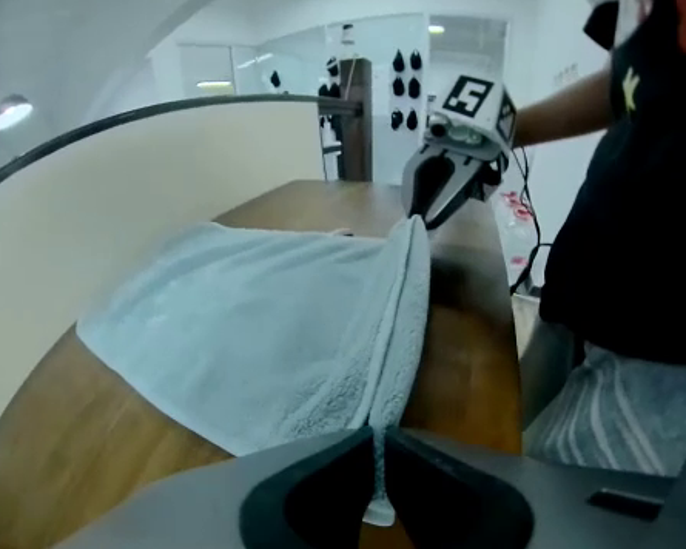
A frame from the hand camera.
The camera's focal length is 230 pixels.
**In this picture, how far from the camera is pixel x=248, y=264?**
31.6 cm

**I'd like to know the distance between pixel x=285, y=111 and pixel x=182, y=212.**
44.9 cm

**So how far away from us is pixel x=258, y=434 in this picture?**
13.4 cm

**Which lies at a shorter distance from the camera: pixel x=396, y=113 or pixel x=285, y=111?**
Pixel x=285, y=111

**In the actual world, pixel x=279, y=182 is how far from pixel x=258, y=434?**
70.7 cm

